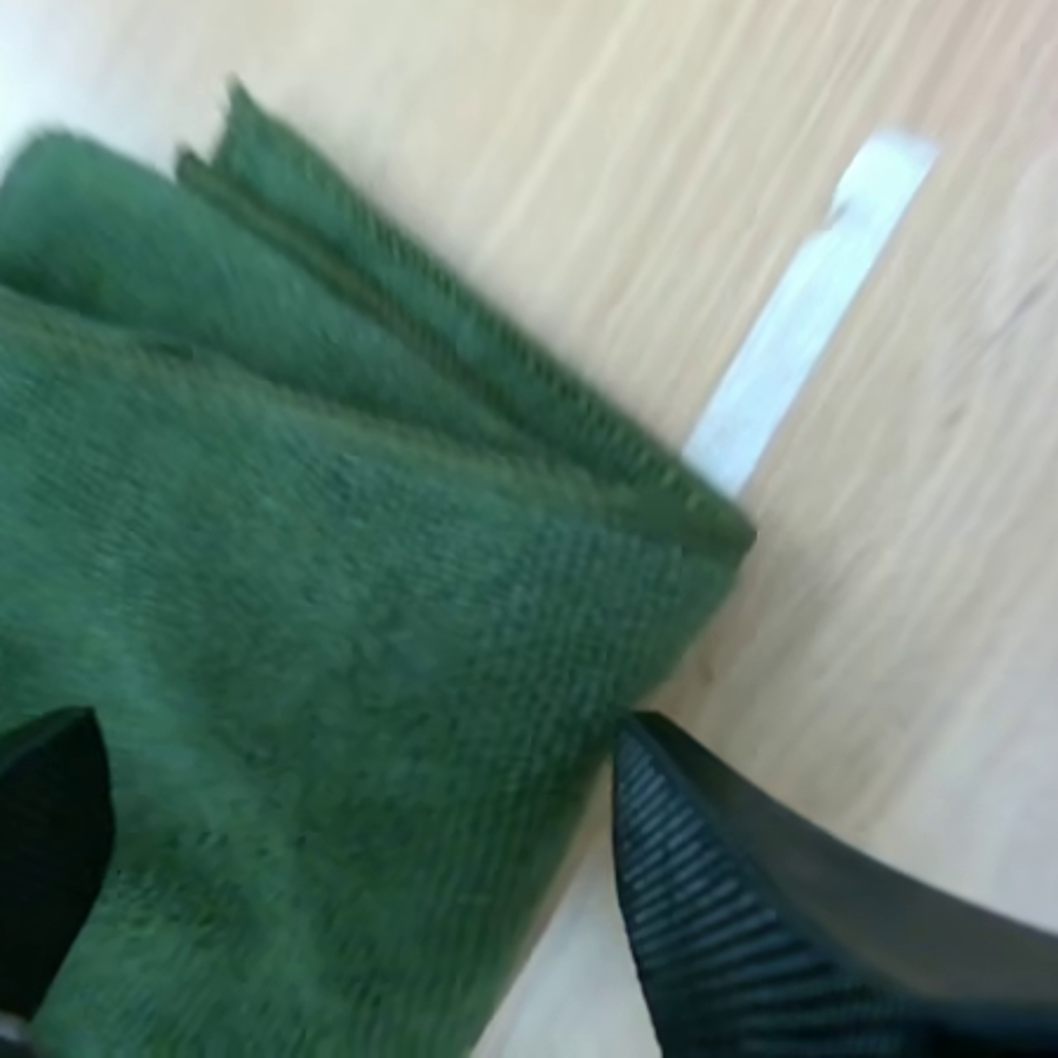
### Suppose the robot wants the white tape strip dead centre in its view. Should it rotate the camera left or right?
right

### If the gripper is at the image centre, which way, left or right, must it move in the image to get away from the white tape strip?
left

